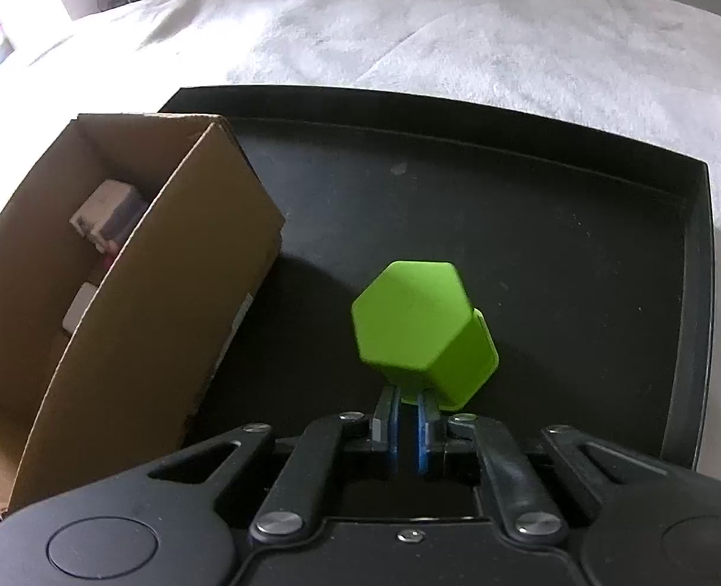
What's the range from the camera to the point at (402,283)? (in m) Close to 0.157 meters.
depth from camera for the point at (419,253)
(in m) Roughly 0.237 meters.
From this vantage point, how far off is the point at (234,88)? (in m) Depth: 0.312 meters.
So which is further, the point at (298,174) or the point at (499,540)? The point at (298,174), it's more distant.
How far back from the lens is the point at (319,322)? (in m) Close to 0.230 meters.
Under 0.08 meters from the camera, the point at (593,579)? Yep.
What is the true 3D distance from the point at (499,540) to the point at (593,579)? (in m) 0.015 meters
